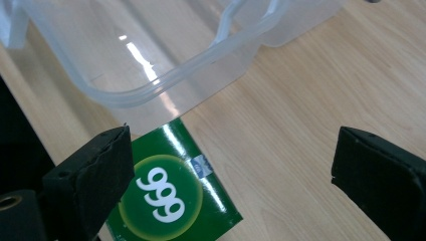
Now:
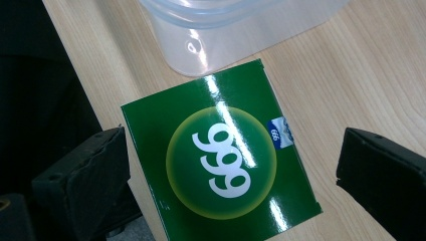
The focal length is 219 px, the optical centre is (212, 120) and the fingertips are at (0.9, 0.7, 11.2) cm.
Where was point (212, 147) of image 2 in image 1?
[152, 186]
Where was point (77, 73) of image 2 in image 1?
[47, 150]
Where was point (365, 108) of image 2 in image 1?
[288, 133]
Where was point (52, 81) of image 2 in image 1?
[24, 162]
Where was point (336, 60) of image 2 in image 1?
[257, 101]
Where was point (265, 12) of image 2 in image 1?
[194, 75]
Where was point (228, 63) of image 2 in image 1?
[173, 119]
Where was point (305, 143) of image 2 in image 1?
[246, 170]
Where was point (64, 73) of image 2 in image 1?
[35, 154]
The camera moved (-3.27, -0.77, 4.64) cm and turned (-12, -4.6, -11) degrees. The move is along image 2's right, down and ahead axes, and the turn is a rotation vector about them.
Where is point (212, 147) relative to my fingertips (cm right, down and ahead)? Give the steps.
Match in image 1: (152, 186)
Lens distortion: small
Without the rotation = (152, 186) rotated by (12, 4.6, 11) degrees = (166, 128)
Shift in x = 166 − 212 = -46 px
Pixels from centre = 166 − 212 = -46 px
Depth = (focal length × move right − pixels from centre × move ahead) ÷ shift = (219 × (-3.27) − (-46) × 4.64) ÷ (-46) = (-716.13 − (-213.44)) ÷ (-46) = -502.69 ÷ (-46) = 10.9 cm
Right of the camera = (x − centre x) × depth ÷ focal length = (212 − 212) × 10.9 ÷ 219 = 0.0 cm
Down from the camera = (y − centre y) × depth ÷ focal length = (147 − 120) × 10.9 ÷ 219 = 1.3 cm
Offset = (right, down, depth) − fingertips = (0.0, 1.3, 10.9) − (0.9, 0.7, 11.2) = (-0.9, 0.6, -0.3) cm
If I closed now, would that point be between the fingertips? yes
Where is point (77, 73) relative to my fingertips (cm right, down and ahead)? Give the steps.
Match in image 1: (47, 150)
Lens distortion: small
Without the rotation = (47, 150) rotated by (12, 4.6, 11) degrees = (74, 75)
Shift in x = 74 − 77 = -3 px, too small to triangulate
Depth ≈ 17.8 cm
Right of the camera = (x − centre x) × depth ÷ focal length = (77 − 212) × 17.8 ÷ 219 = -11.0 cm
Down from the camera = (y − centre y) × depth ÷ focal length = (73 − 120) × 17.8 ÷ 219 = -3.8 cm
Offset = (right, down, depth) − fingertips = (-11.0, -3.8, 17.8) − (0.9, 0.7, 11.2) = (-11.9, -4.5, 6.6) cm
If I closed now, would that point be between the fingertips? no
